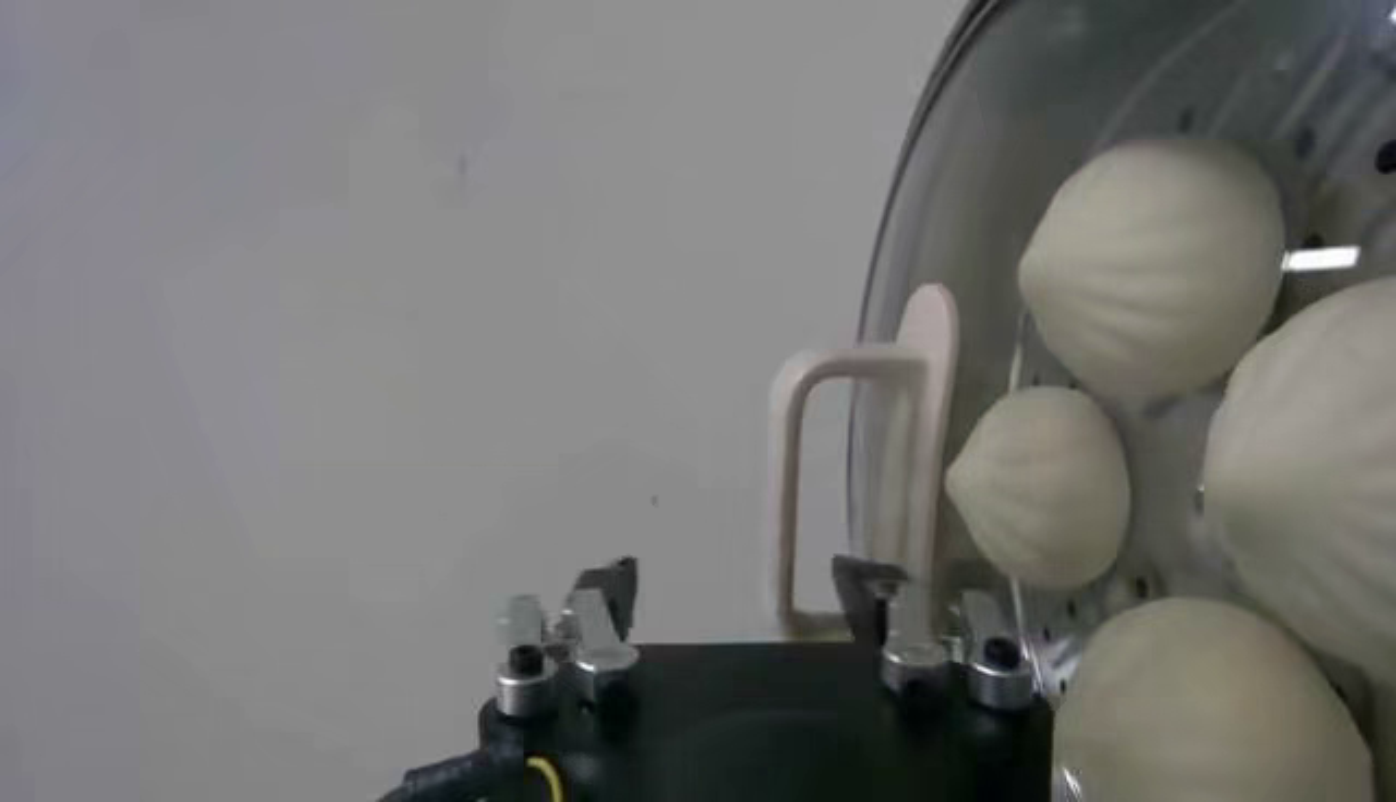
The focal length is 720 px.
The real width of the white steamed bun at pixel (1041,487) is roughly 2.5 inches.
